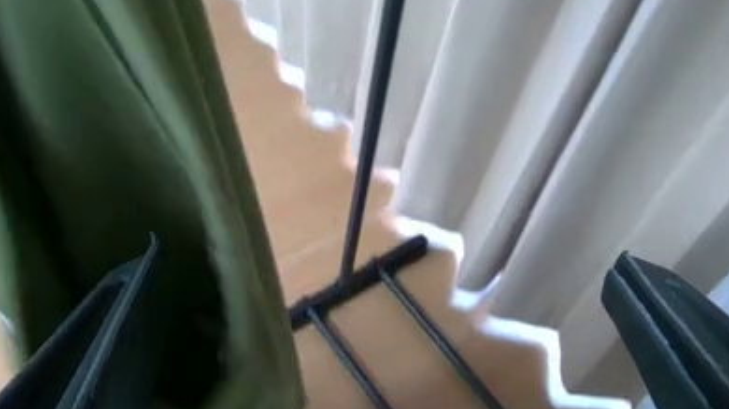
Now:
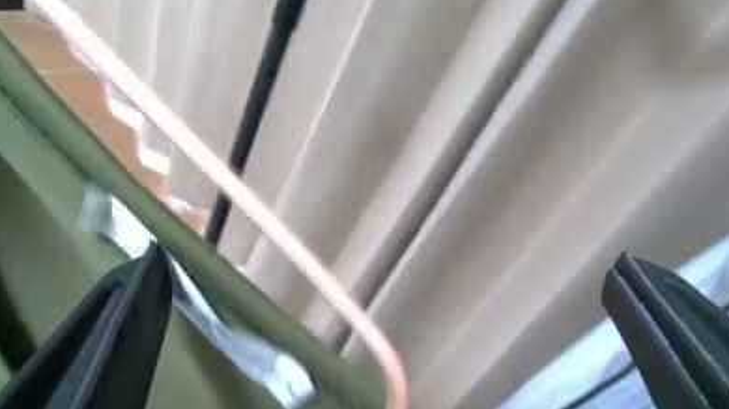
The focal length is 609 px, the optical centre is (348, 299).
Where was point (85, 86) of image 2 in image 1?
[224, 11]
